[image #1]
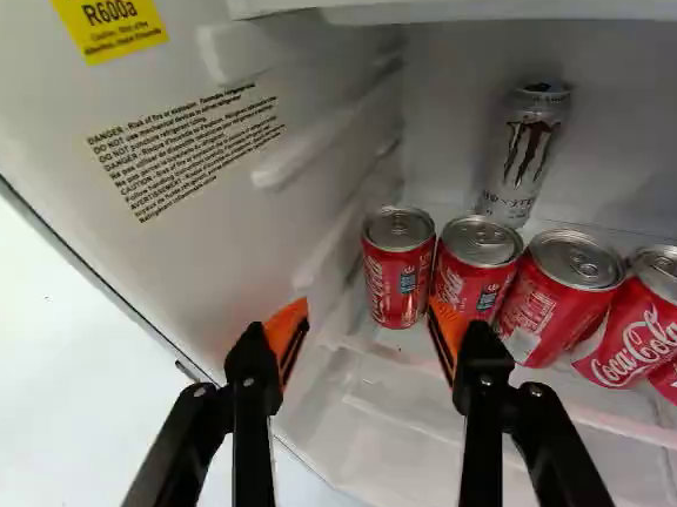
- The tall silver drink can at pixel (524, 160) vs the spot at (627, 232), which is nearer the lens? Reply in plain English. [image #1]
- Comparing the tall silver drink can at pixel (524, 160) with the spot at (627, 232), the nearer to the camera is the tall silver drink can at pixel (524, 160).
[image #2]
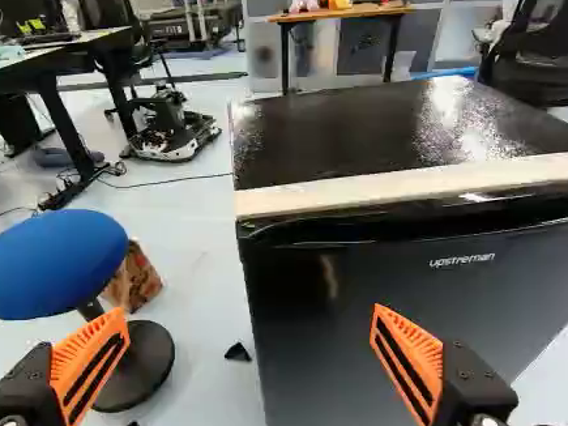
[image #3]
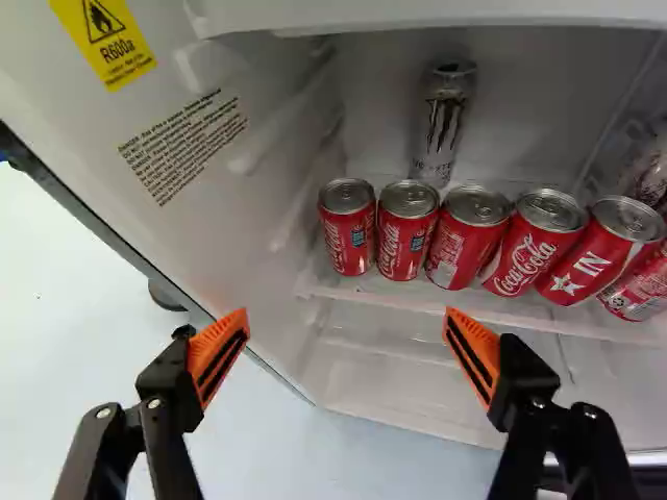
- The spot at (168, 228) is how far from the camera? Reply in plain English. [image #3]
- The camera sees the spot at (168, 228) at a depth of 13.1 cm.
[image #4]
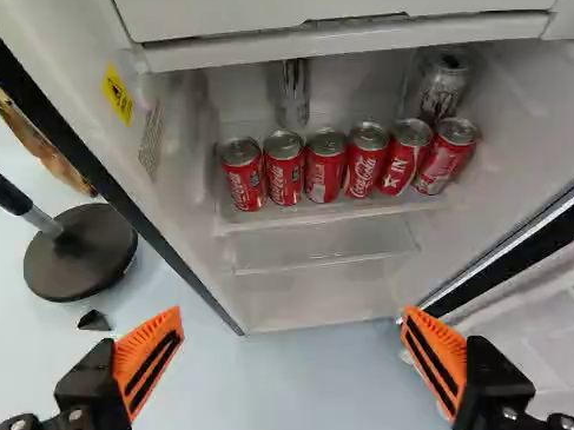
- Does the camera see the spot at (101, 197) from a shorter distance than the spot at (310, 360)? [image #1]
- Yep.
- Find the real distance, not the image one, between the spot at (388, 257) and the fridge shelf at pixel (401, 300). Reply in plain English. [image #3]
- The estimated distance from the fridge shelf at pixel (401, 300) to the spot at (388, 257) is 5.3 cm.
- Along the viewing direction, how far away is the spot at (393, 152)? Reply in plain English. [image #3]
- The camera sees the spot at (393, 152) at a depth of 41.3 cm.
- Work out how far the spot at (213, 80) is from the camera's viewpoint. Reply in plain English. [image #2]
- The picture puts the spot at (213, 80) at a depth of 388.7 cm.
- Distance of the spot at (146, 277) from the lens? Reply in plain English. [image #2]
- The spot at (146, 277) lies at roughly 114.8 cm from the camera.
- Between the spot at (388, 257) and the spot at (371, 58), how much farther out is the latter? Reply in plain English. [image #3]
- Measured from the camera, the spot at (371, 58) sits behind the spot at (388, 257) by 6.2 cm.
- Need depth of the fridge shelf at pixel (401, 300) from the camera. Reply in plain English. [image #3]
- From where the picture was taken, the fridge shelf at pixel (401, 300) is about 27.9 cm away.
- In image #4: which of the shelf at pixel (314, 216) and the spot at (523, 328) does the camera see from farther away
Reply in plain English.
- Of the shelf at pixel (314, 216) and the spot at (523, 328), the one with the larger depth is the shelf at pixel (314, 216).
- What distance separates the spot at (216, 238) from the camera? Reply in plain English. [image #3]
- The depth of the spot at (216, 238) is 16.5 cm.
